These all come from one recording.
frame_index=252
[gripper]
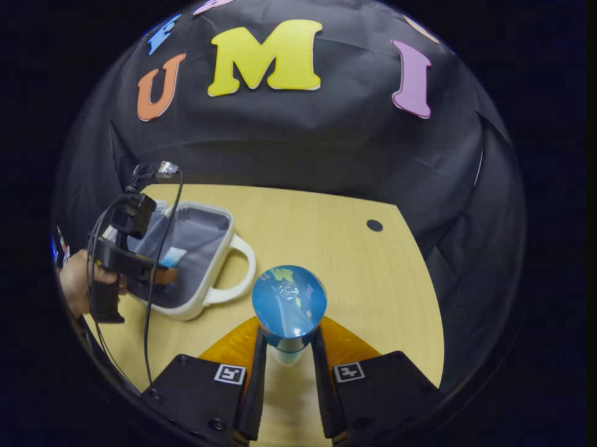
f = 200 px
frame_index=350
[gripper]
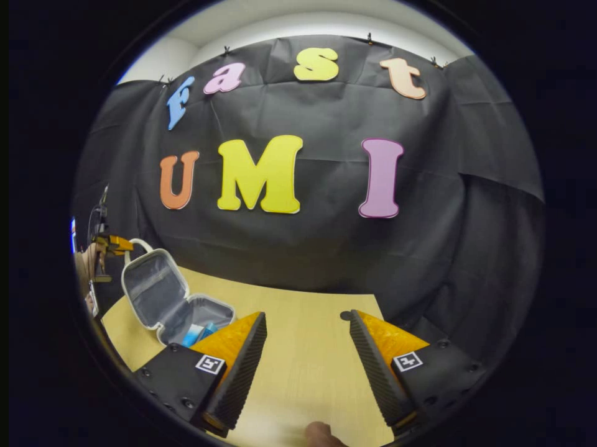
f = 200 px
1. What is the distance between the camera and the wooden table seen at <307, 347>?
20.1 in.
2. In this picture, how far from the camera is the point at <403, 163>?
25.3 in.
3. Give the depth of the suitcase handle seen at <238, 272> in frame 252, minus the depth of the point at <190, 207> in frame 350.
-16.7 in.
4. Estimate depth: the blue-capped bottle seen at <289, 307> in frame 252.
3.2 in.
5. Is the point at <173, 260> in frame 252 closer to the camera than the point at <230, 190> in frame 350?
Yep.
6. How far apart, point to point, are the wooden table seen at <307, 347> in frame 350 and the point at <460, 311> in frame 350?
30.2 in.
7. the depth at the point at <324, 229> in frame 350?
28.7 in.
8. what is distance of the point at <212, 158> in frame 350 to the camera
30.1 in.
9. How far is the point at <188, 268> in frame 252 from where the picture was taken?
15.7 in.
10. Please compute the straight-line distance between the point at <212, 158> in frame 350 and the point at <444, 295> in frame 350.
51.1 in.
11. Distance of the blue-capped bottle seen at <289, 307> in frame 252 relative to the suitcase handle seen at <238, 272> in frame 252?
14.3 in.
